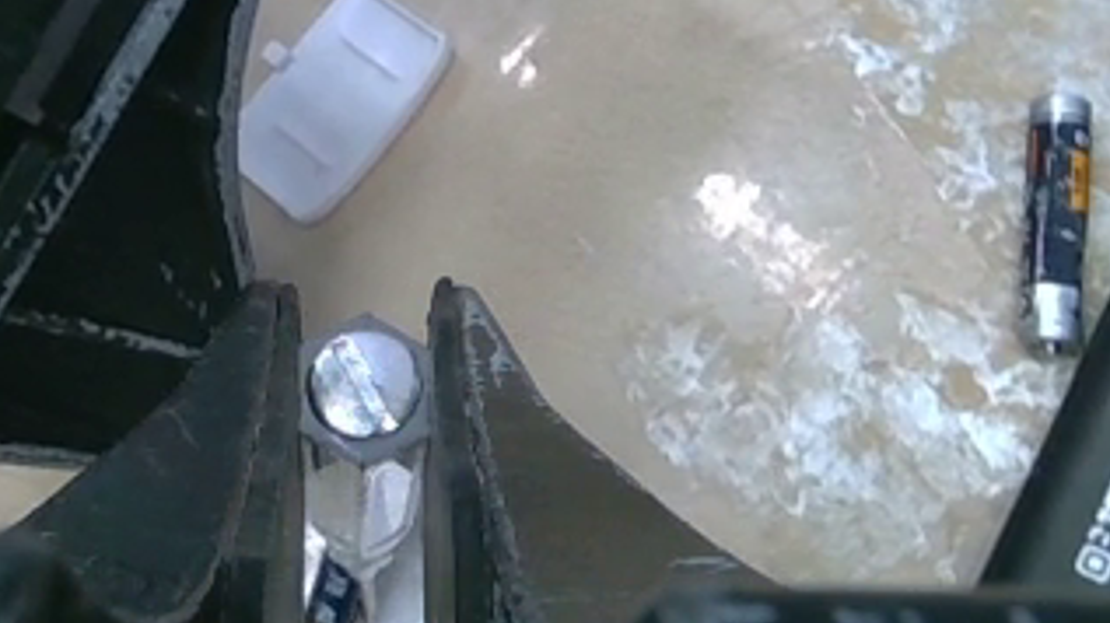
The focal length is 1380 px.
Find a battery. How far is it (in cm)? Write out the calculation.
Position in the image: (1059, 166)
Edge pixels: (1050, 355), (1061, 93)
Apparent size = sqrt((1061 - 1050)^2 + (355 - 93)^2) = 262 px
Physical size ≈ 4.4 cm
Distance = focal length * physical size / apparent size = 1380 * 4.4 / 262 = 23.2 cm
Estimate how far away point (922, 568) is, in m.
0.220
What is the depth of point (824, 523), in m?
0.228
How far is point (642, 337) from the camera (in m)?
0.251
